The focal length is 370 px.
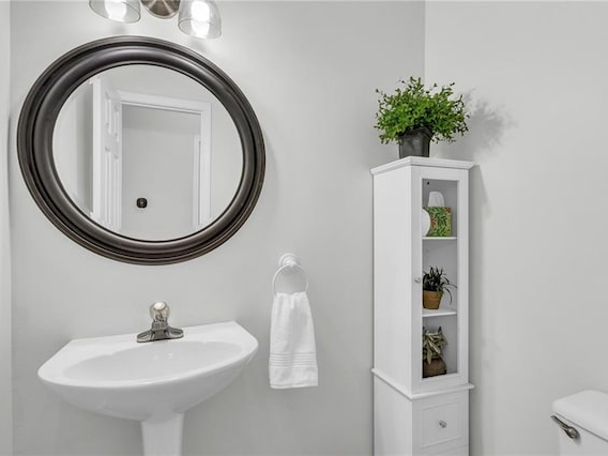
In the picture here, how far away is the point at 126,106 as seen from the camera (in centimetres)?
134

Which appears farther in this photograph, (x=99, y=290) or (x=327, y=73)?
(x=327, y=73)

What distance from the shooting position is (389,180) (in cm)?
154

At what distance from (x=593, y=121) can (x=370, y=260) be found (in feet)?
3.01

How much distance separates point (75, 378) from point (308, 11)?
162cm

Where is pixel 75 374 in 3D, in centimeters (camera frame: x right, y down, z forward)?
(-67, 43, 109)

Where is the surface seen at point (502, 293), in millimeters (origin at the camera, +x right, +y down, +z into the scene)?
(738, 245, 1395)

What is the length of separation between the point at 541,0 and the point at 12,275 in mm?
1973

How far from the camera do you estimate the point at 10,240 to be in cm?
121

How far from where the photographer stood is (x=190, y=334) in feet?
4.34

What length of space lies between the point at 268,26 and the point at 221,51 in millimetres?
239

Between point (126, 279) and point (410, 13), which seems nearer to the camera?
point (126, 279)

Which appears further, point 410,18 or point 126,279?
point 410,18

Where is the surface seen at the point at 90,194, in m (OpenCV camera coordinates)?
(-0.74, -0.12, 1.29)

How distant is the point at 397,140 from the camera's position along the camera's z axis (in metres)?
1.55

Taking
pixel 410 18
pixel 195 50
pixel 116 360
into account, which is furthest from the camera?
pixel 410 18

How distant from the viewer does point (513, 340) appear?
136 cm

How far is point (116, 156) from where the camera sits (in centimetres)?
133

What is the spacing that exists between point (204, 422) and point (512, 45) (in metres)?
1.80

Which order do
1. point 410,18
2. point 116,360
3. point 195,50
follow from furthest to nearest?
point 410,18 > point 195,50 > point 116,360

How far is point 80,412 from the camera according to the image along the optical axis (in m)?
1.27

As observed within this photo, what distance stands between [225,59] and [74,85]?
0.54m

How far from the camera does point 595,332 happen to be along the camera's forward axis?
110 centimetres
